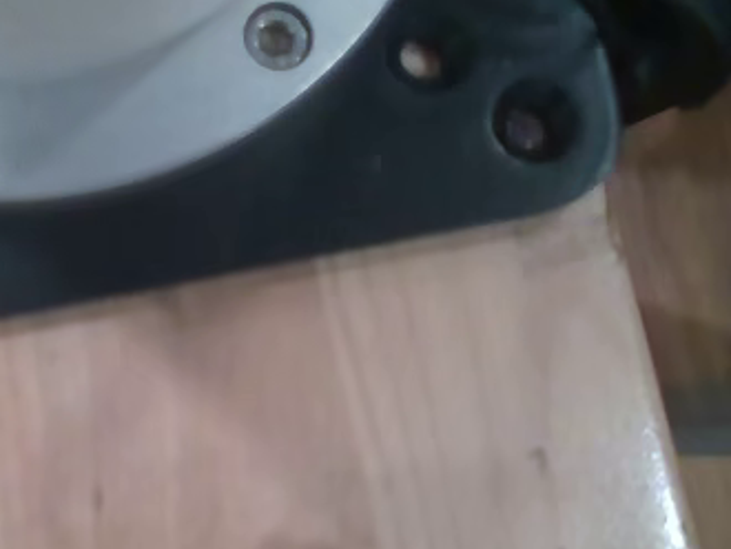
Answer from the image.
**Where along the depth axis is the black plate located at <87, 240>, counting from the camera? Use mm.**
171 mm

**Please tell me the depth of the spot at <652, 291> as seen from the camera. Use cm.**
101.8 cm

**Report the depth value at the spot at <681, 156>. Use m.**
1.030 m

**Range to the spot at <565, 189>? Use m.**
0.183 m

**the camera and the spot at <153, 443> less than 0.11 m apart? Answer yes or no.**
no

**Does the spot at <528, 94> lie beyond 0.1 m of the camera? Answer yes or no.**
yes

